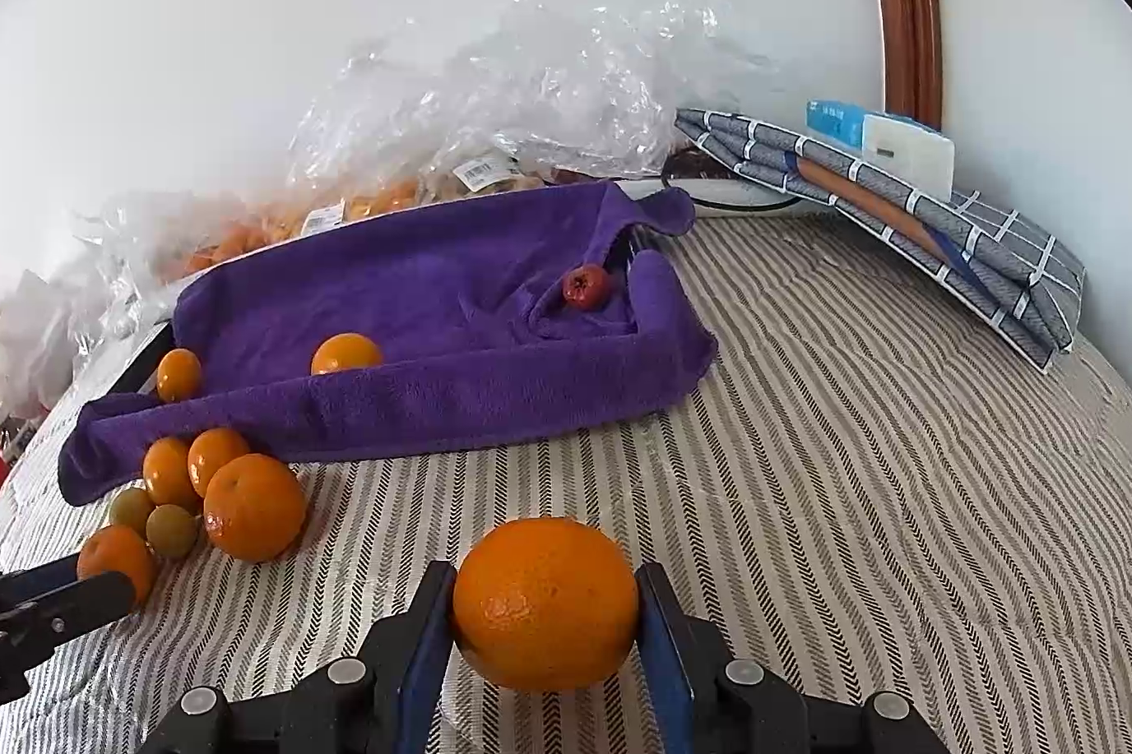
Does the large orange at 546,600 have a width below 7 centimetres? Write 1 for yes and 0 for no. 1
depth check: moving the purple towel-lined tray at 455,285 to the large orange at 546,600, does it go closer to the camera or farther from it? closer
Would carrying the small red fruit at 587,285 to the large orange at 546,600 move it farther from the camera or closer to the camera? closer
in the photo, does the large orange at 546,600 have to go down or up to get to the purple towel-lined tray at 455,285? up
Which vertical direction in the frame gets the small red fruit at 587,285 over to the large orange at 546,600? down
